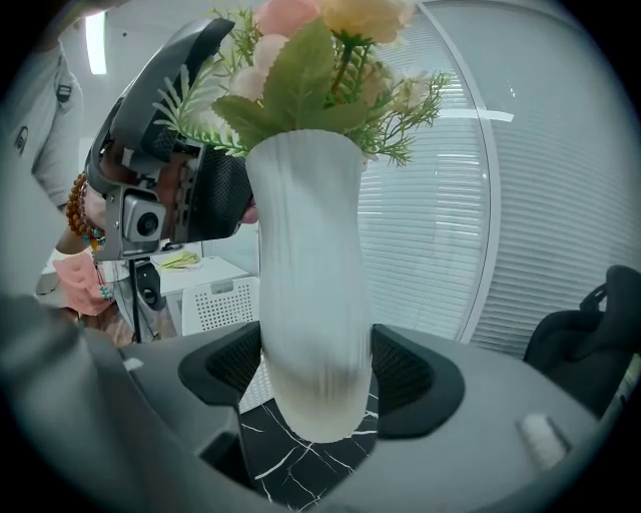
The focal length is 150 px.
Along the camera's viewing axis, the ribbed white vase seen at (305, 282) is 7.0 cm out.
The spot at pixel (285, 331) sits 7.1 cm from the camera.
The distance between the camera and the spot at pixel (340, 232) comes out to 7.3 cm.
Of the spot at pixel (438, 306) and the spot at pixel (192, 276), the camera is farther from the spot at pixel (192, 276).
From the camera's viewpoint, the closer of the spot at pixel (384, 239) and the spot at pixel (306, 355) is the spot at pixel (306, 355).
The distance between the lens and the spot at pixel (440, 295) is 39.9 cm.
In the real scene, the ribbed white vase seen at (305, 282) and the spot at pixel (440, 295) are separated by 52.2 cm, point to point.
